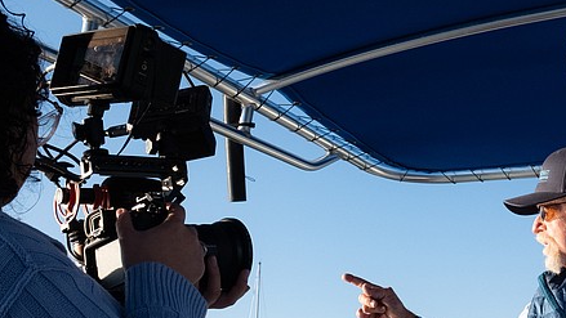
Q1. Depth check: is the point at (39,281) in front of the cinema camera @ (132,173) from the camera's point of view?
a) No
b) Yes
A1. b

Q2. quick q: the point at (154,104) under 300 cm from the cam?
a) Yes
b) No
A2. a

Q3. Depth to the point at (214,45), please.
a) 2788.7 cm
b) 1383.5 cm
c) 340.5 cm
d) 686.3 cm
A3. c

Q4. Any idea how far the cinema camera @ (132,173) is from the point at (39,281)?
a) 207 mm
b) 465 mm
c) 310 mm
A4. c

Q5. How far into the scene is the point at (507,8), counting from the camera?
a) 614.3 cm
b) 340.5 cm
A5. b

